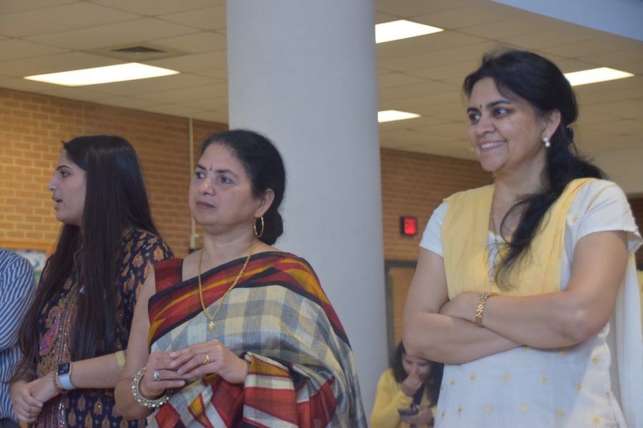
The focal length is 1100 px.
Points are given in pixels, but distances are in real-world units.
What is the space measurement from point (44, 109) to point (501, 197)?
792 centimetres

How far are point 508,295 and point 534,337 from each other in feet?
0.42

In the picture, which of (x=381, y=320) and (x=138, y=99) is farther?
(x=138, y=99)

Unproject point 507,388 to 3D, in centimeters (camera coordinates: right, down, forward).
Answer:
(43, 40, 254)

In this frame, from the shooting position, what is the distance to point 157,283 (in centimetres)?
294

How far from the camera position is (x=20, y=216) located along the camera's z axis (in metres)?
9.75

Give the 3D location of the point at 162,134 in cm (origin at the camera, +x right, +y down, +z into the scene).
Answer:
(-159, -80, 1102)

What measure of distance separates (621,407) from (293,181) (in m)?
3.10

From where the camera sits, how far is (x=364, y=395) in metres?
5.70

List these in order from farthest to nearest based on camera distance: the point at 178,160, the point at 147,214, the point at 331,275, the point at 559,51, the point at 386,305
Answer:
the point at 386,305 > the point at 178,160 > the point at 559,51 > the point at 331,275 > the point at 147,214

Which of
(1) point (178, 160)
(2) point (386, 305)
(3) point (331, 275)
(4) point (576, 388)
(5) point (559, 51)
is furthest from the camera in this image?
(2) point (386, 305)

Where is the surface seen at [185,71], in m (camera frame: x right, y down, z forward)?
(-1.15, -1.21, 9.29)

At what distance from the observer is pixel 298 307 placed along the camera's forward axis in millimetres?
2787

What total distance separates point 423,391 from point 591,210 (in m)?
3.95

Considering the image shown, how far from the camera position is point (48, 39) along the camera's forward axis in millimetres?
8102

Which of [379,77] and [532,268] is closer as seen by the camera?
[532,268]

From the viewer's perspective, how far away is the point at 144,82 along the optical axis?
9617 mm

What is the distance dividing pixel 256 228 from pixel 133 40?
18.3 feet

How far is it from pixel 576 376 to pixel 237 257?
93cm

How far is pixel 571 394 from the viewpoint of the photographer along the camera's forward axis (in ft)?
8.20

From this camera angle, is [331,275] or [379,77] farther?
[379,77]

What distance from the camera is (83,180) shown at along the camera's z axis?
11.5ft

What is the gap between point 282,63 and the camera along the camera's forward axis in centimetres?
553
